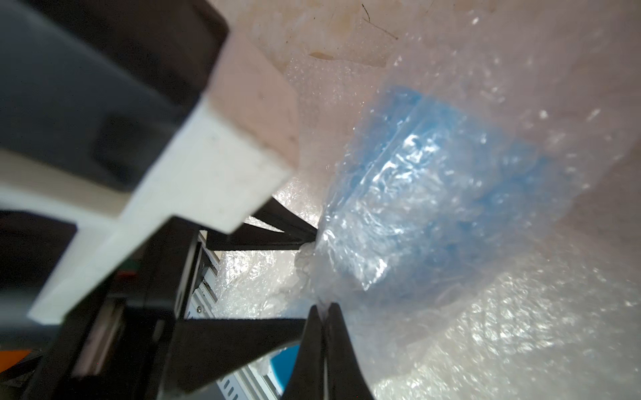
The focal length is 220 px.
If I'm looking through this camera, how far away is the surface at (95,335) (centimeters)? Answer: 6.9 centimeters
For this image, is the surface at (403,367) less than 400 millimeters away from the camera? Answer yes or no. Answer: yes
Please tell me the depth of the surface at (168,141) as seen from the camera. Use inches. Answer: 1.5 inches
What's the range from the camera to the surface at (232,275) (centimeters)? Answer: 30.4 centimeters
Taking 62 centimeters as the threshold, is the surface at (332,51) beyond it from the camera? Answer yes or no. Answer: no
